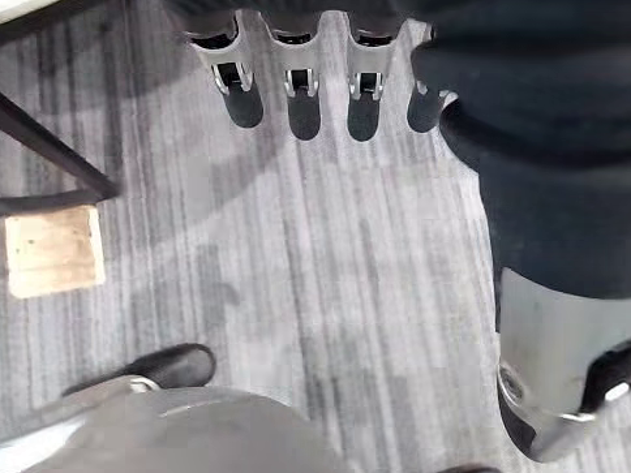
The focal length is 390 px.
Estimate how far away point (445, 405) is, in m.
0.588
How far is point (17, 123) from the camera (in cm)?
32.3
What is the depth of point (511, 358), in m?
0.114
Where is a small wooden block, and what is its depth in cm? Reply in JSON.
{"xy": [54, 248], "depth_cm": 51.4}
